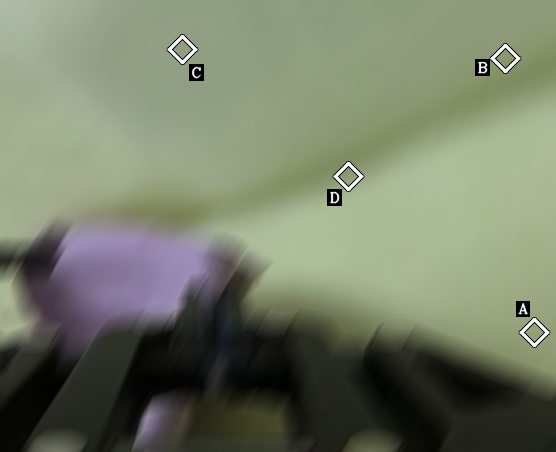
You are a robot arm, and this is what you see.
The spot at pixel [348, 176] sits 0.585 m from the camera.
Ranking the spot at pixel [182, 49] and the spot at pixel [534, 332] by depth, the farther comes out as the spot at pixel [182, 49].
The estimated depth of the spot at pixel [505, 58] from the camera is 0.546 m.
